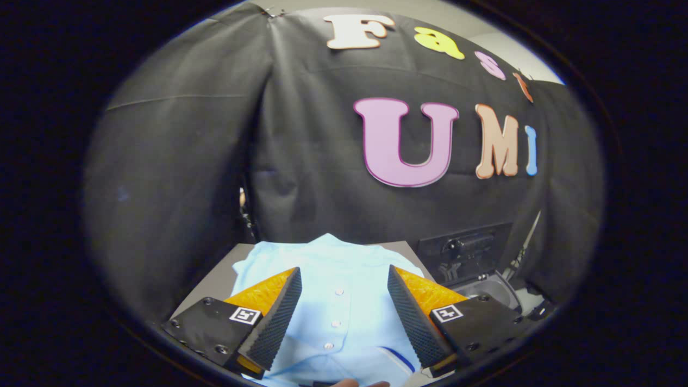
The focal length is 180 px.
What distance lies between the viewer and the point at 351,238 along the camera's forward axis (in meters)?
0.563

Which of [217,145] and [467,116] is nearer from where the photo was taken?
[217,145]

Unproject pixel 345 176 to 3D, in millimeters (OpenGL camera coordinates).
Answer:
(4, 56, -506)

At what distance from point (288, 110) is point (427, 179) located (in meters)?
0.460

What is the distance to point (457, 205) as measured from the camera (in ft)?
1.714

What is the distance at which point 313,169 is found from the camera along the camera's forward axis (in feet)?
1.629

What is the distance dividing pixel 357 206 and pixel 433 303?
0.461 m

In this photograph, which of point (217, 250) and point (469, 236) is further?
point (469, 236)

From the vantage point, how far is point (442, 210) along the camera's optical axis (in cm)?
53.0

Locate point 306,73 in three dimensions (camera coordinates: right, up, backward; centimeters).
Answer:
(-11.2, 40.2, -39.7)

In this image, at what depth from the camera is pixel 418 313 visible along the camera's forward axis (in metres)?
0.065

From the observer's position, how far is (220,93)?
237 mm

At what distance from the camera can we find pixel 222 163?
0.302 meters

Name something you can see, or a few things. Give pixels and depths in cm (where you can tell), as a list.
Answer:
- black cloth wall (300, 161): 48.2 cm
- grey table (213, 280): 20.0 cm
- washing machine (488, 288)
- light blue shirt (333, 280)

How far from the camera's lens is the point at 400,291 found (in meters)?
0.100

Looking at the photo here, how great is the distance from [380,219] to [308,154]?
0.312 m

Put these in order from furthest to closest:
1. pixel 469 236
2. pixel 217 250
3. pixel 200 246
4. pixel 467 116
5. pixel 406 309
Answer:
1. pixel 467 116
2. pixel 469 236
3. pixel 217 250
4. pixel 200 246
5. pixel 406 309

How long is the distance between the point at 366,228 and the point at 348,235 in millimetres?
63
